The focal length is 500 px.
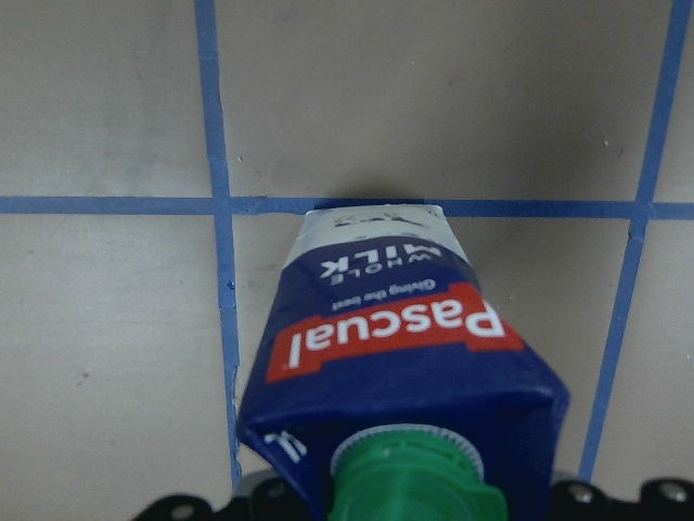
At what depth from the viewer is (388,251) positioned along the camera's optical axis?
0.179m

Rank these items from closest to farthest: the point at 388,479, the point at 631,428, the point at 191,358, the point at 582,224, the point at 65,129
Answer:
the point at 388,479 < the point at 65,129 < the point at 582,224 < the point at 191,358 < the point at 631,428

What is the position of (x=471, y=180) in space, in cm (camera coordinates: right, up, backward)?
(6.5, 4.2, -27.8)

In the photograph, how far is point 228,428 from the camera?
33.0 centimetres

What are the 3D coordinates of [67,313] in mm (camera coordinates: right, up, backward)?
(-173, -34, -302)

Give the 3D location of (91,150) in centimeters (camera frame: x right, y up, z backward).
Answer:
(-14.2, 5.8, -27.0)

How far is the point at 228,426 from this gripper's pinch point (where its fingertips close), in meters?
0.201

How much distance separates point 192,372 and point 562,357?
234 mm

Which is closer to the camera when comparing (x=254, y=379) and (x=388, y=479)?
(x=388, y=479)

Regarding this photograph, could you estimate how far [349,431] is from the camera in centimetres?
11.0

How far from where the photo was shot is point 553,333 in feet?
1.018

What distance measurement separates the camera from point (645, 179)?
279 mm

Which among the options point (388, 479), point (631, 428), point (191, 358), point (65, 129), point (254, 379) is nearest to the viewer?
point (388, 479)

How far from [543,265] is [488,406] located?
0.679 ft

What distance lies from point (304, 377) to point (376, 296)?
0.038 m

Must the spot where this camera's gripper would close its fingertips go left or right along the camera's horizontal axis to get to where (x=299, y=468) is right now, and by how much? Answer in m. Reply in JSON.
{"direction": "left", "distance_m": 0.023}

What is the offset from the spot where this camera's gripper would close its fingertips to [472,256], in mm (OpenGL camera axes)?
(59, 60, -133)

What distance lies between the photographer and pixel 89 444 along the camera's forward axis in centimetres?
33.5

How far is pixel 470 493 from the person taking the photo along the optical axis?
0.105 m

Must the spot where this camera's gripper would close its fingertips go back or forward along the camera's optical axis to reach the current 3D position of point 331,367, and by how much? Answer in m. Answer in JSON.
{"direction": "back", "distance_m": 0.040}

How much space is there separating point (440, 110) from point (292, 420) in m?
0.202

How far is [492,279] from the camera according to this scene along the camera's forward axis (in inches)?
11.72

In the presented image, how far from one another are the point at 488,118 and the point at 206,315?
19.8 cm

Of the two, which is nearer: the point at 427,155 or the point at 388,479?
the point at 388,479

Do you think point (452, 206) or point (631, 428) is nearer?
point (452, 206)

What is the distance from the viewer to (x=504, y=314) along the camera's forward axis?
30.6 centimetres
